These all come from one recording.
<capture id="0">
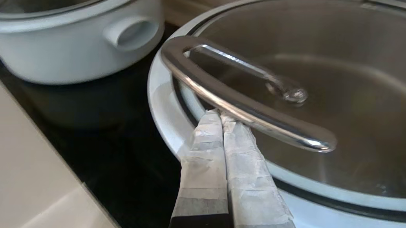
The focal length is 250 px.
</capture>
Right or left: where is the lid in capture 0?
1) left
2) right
2
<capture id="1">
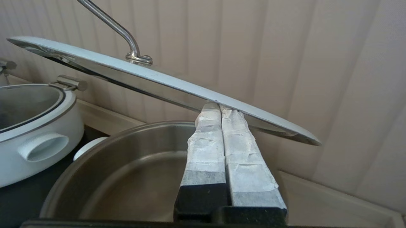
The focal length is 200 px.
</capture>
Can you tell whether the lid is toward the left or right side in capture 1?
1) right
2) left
2
